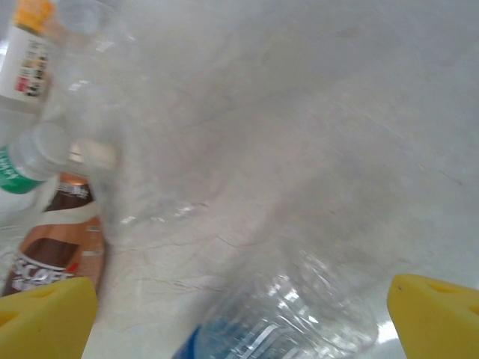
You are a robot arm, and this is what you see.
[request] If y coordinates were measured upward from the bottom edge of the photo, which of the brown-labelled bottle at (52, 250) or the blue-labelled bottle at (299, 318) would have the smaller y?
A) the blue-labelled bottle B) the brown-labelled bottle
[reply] A
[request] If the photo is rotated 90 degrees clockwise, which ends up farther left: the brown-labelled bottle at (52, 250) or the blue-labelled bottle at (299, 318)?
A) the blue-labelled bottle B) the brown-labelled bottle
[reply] A
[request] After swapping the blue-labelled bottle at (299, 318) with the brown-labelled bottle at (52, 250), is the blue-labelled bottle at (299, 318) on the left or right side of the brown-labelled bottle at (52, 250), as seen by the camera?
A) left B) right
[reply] A
